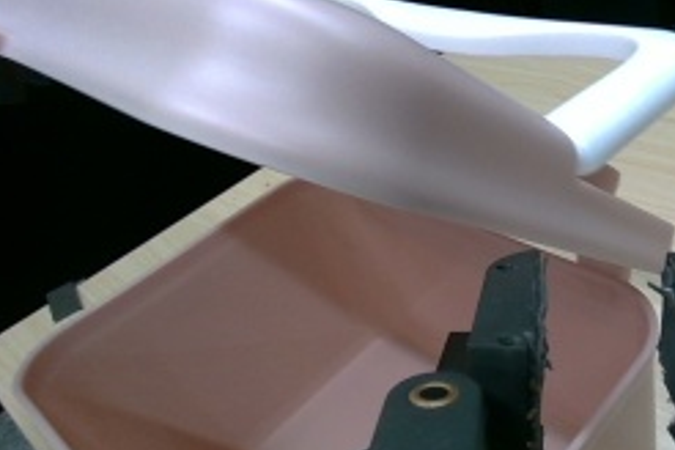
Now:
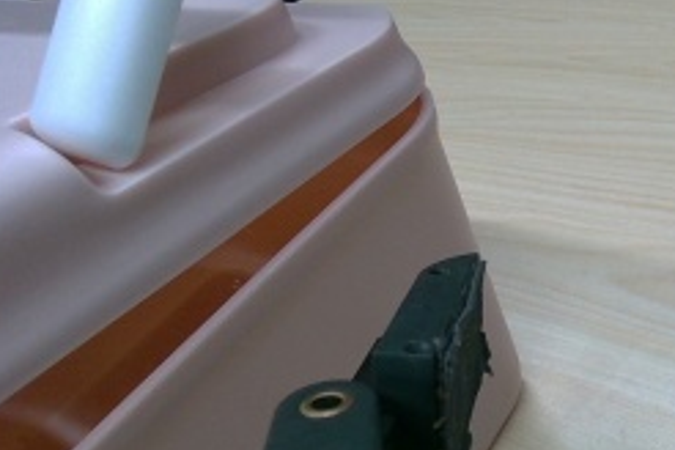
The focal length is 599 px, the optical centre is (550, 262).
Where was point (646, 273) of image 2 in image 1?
out of view
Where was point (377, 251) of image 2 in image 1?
[611, 438]
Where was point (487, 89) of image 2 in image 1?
[618, 188]
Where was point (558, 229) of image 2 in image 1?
out of view
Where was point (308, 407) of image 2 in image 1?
on the gripper
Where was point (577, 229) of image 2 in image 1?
out of view
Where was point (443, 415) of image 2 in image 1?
on the gripper
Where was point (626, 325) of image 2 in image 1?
out of view
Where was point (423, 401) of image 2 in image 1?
on the gripper
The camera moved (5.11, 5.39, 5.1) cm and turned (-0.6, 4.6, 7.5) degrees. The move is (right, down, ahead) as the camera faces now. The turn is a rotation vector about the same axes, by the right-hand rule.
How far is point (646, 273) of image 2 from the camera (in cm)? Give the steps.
Match in image 1: out of view, so can't triangulate
Depth ≈ 26.7 cm
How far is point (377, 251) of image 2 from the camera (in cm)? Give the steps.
Match in image 1: (611, 438)
Lens distortion: small
Corrected for the turn = (611, 438) rotated by (0.6, -4.6, -7.5) degrees = (585, 424)
Disparity in x = 585 − 377 = 208 px
Pixels from centre = 585 − 550 = 35 px
Depth = (focal length × move right − pixels from centre × move ahead) ÷ disparity = (599 × 5.11 − 35 × 5.1) ÷ 208 = (3060.89 − 178.5) ÷ 208 = 2882.39 ÷ 208 = 13.9 cm
